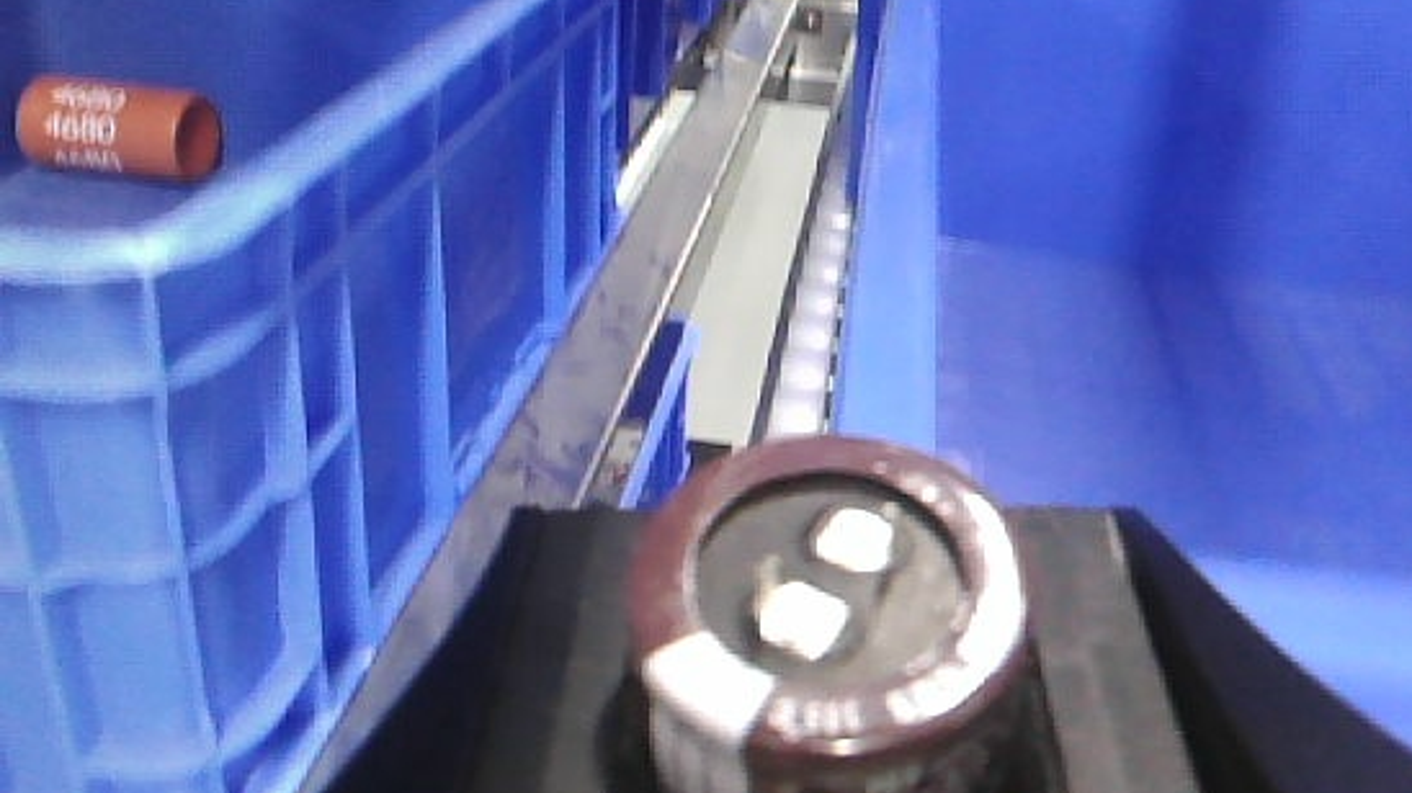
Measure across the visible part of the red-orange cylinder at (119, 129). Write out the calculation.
Actual size: about 4.3 cm
Opposite edges: (114, 174), (125, 85)
Size in the image = sqrt((125 - 114)^2 + (174 - 85)^2) = 90 px
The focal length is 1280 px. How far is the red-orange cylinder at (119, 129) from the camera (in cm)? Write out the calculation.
Depth = focal length * actual size / size in the image = 1280 * 4.3 / 90 = 61.2 cm
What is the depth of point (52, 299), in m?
0.243
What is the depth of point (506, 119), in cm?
44.2
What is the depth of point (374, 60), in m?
0.638
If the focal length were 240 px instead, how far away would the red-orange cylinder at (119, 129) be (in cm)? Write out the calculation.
Depth = focal length * actual size / size in the image = 240 * 4.3 / 90 = 11.5 cm
